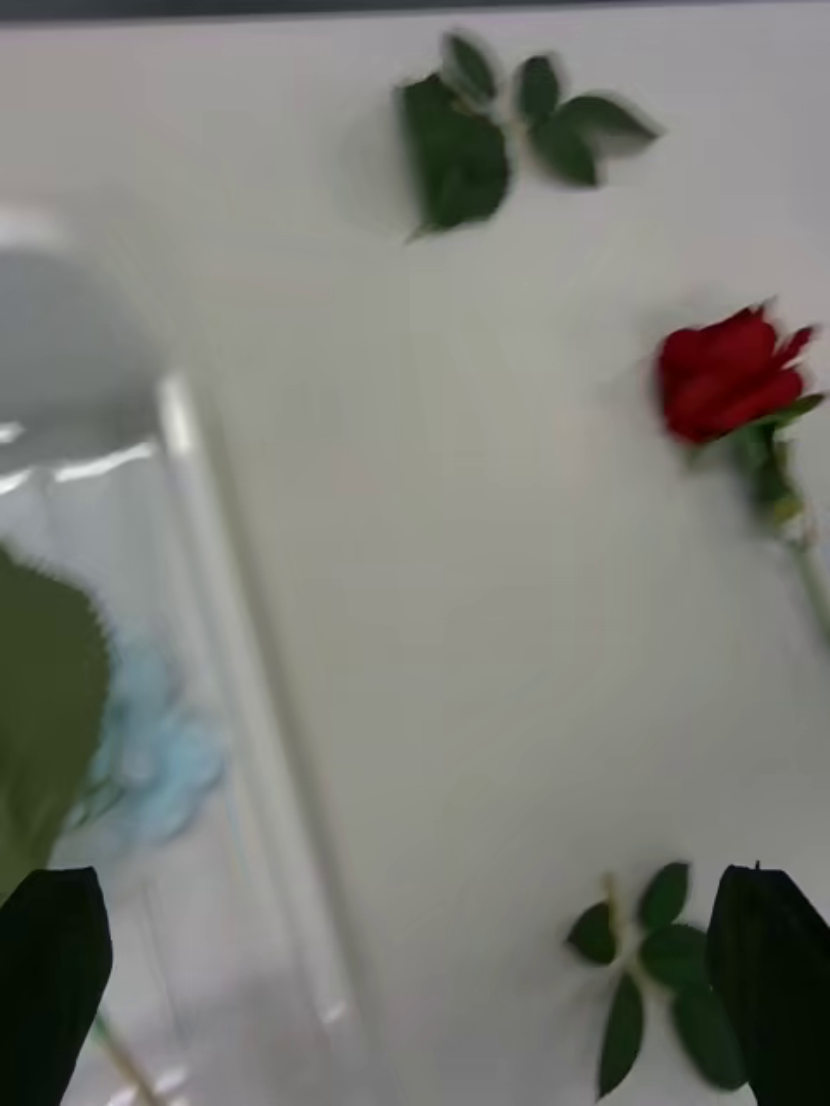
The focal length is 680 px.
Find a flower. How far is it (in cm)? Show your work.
Pixel: (704, 386)
Opposite edges: (722, 321), (753, 418)
Span in pixels = √((753 - 722)² + (418 - 321)²) = 102 px
Actual span ≈ 5.6 cm
Distance = focal length · actual span / span in pixels = 680 · 5.6 / 102 = 37.3 cm
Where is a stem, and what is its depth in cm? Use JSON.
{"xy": [111, 1042], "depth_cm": 27.6}
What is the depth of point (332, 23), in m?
0.392
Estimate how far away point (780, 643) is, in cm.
41.1
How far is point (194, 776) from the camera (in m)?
0.300
